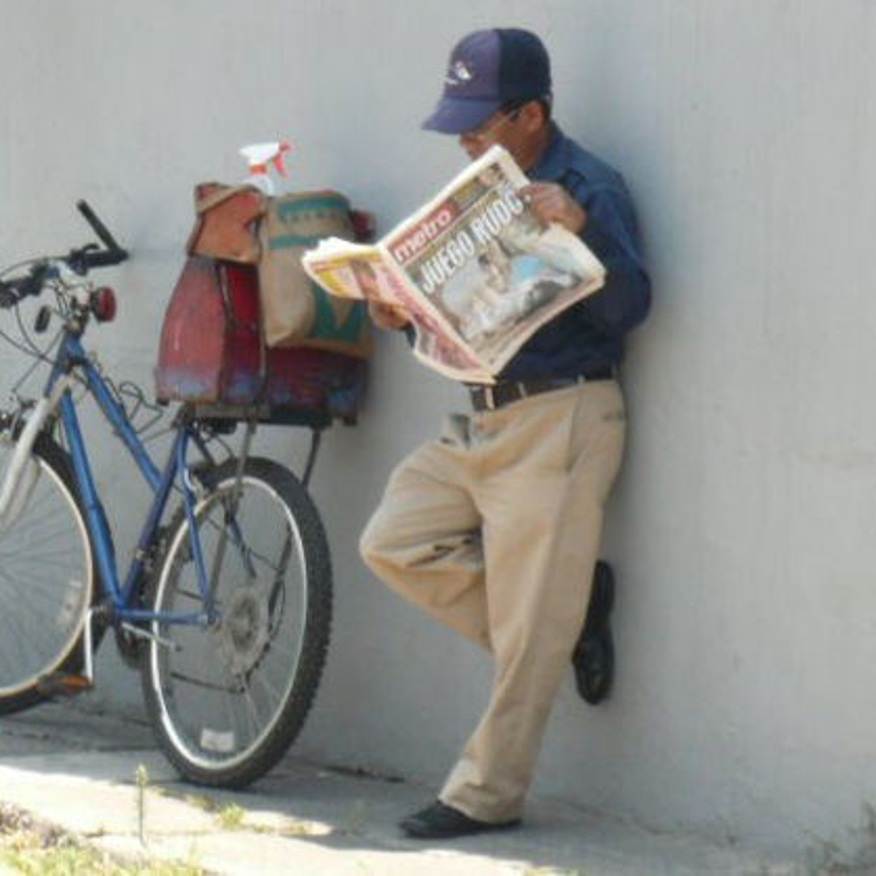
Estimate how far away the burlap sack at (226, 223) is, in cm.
1244.2
